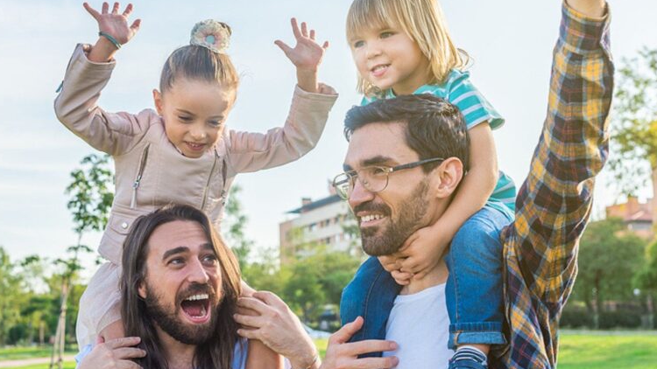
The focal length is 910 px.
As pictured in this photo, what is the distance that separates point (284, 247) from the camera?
40160 mm

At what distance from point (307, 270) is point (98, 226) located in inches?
857

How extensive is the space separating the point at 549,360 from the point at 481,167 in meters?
0.58

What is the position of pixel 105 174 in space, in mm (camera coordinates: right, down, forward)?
(-3456, -155, 13996)

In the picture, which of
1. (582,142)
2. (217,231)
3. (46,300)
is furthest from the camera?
(46,300)

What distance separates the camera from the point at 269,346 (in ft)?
10.2

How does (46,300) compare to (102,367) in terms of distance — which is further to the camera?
(46,300)

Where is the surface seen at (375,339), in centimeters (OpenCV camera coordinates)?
(13, 44, 261)

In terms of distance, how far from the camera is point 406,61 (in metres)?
3.17

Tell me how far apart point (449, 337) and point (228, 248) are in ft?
3.80

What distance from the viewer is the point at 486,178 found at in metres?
2.67

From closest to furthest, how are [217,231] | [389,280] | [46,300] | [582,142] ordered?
[582,142]
[389,280]
[217,231]
[46,300]

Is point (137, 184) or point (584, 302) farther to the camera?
point (584, 302)

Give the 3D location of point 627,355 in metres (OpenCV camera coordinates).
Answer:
(6.23, 3.57, 19.44)

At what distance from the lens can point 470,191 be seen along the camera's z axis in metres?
2.64

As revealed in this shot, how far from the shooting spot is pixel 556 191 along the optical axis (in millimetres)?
2222

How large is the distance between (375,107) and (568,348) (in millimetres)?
19986

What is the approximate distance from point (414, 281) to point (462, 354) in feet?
1.25

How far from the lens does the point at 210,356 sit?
3177 mm

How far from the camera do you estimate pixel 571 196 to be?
2.22m

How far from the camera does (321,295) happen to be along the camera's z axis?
34.8 metres

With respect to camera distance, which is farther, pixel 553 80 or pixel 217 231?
pixel 217 231

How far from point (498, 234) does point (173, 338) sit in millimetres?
1272
